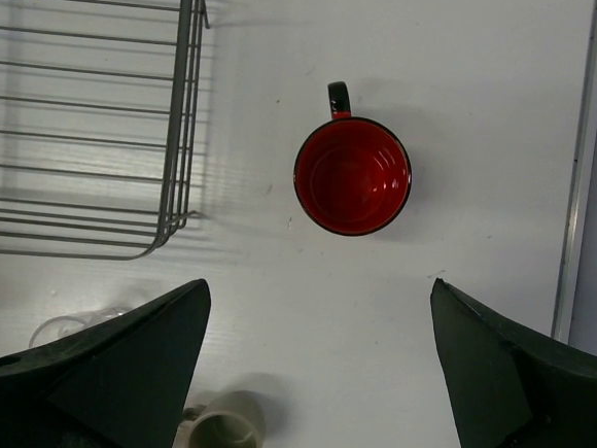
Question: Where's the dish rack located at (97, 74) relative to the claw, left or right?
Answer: left

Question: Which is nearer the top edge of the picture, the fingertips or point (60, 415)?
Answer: the fingertips

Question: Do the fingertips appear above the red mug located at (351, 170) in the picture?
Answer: no

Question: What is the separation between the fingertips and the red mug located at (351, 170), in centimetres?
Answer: 24.5 centimetres

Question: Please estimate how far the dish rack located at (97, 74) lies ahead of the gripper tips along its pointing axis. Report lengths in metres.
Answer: 0.278 metres

